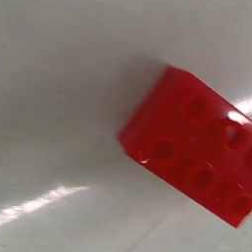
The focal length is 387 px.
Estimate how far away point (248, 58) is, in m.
0.14
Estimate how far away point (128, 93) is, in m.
0.13
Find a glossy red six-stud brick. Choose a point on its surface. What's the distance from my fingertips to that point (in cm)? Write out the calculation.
Where the fingertips would meet: pixel (109, 250), depth ≈ 9.3 cm
Glossy red six-stud brick: pixel (205, 146), depth ≈ 11.7 cm
Ahead = object depth − fingertip depth = 11.7 − 9.3 = 2.4 cm
Right of the fingertips ≈ 2.9 cm
Down from the fingertips ≈ -2.3 cm
Distance = √(ahead² + right² + down²) = √(2.4² + 2.9² + (-2.3)²) = 4.4 cm
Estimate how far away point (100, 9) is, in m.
0.13
